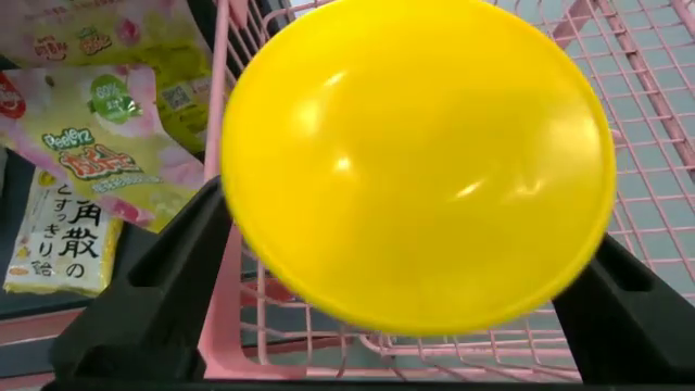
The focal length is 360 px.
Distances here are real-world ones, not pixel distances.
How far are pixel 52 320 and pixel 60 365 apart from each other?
1.500ft

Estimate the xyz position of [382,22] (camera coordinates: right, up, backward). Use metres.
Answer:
(0.007, 0.033, -0.066)

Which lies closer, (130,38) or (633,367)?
(633,367)

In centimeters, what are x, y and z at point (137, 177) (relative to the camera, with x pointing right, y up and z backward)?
(-17.4, 1.5, -30.0)

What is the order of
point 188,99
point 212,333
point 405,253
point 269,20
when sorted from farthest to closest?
point 188,99, point 269,20, point 212,333, point 405,253

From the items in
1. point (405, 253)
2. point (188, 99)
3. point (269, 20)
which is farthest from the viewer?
point (188, 99)

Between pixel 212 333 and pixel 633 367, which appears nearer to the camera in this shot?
pixel 633 367

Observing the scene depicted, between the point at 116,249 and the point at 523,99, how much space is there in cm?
45.8

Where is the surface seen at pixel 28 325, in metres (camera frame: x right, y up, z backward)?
(-0.358, -0.148, -0.406)

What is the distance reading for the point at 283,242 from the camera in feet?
0.182

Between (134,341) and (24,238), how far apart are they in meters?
0.469

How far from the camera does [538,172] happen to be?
0.202 feet

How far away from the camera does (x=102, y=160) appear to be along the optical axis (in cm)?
28.9

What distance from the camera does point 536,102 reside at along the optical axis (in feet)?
0.199

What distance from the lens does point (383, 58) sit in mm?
65

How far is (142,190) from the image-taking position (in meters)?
0.317

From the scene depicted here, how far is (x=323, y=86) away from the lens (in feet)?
0.212

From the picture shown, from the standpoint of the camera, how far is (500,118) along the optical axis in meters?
0.061

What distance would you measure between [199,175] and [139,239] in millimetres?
168

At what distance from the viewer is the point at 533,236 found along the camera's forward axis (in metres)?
0.058

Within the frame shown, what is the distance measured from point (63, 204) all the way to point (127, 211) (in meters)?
0.134
